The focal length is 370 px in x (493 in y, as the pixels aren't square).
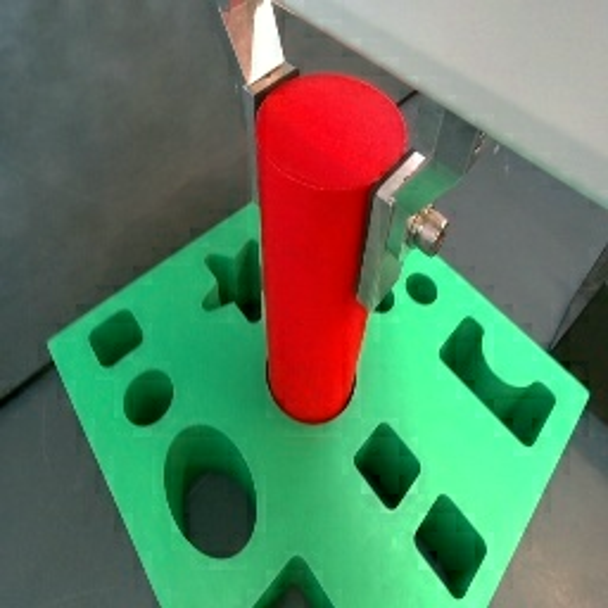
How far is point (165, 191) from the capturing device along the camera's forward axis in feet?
1.016

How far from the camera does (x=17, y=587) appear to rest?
7.87 inches

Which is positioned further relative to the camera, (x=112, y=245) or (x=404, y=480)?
(x=112, y=245)

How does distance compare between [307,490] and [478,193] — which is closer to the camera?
[307,490]

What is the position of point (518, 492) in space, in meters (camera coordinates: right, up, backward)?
(0.112, -0.071, -0.186)

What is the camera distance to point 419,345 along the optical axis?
8.97 inches

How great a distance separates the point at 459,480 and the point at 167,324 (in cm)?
17.7

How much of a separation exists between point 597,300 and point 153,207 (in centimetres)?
32.7

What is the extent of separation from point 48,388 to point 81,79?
0.165 metres

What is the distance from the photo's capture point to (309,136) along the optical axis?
0.117 metres

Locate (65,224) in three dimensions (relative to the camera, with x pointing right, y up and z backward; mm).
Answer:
(-166, 44, -264)

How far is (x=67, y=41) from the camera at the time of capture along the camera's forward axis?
9.68 inches

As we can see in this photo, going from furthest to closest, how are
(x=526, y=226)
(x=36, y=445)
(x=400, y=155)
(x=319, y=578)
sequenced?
(x=526, y=226), (x=36, y=445), (x=319, y=578), (x=400, y=155)

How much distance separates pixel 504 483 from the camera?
0.618 feet

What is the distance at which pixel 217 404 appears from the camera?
20.2 cm

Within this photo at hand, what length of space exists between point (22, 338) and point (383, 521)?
248 millimetres

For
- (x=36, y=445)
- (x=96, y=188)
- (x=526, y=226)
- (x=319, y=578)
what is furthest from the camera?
(x=526, y=226)

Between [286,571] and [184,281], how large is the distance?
0.145 meters

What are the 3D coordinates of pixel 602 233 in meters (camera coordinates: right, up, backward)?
(0.306, 0.055, -0.369)

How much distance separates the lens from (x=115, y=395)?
0.658 ft

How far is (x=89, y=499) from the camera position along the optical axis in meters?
0.223

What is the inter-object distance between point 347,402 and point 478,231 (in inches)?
9.32

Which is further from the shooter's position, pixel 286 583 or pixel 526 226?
pixel 526 226
